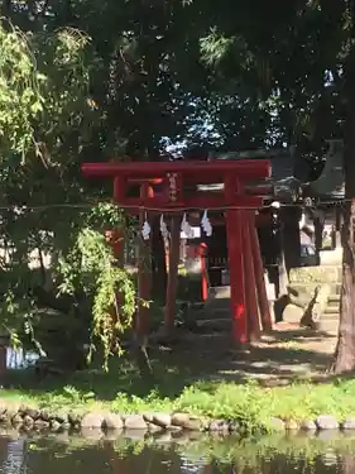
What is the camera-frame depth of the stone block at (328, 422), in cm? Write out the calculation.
Opposite edges: (315, 422), (338, 421)
Actual span parallel to the image plane ~ 32.2 cm
Span in pixels = sqrt((338 - 315)**2 + (422 - 421)**2) = 23 px
Focal length ~ 790 px
Depth = focal length * actual span / span in pixels = 790 * 32.2 / 23 = 1106.0 cm
